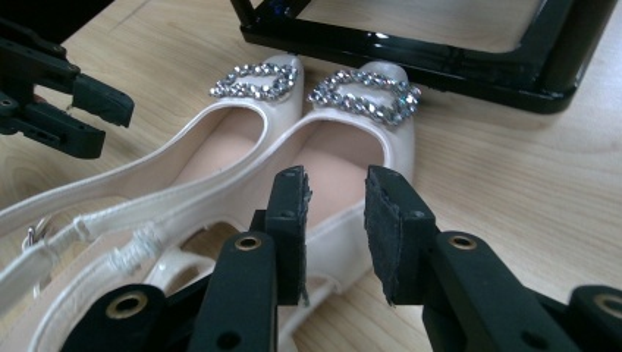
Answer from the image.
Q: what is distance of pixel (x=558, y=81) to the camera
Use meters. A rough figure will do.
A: 0.17 m or so.
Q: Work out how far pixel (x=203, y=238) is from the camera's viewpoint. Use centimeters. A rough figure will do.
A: Close to 21 cm.
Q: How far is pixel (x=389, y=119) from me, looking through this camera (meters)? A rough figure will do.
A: It's roughly 0.16 m from the lens.
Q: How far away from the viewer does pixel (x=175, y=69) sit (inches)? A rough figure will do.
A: I'd estimate 13 in.
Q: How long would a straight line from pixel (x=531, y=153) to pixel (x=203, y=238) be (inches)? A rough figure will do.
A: 8 in or so.
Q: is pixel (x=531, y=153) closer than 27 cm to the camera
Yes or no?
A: Yes.
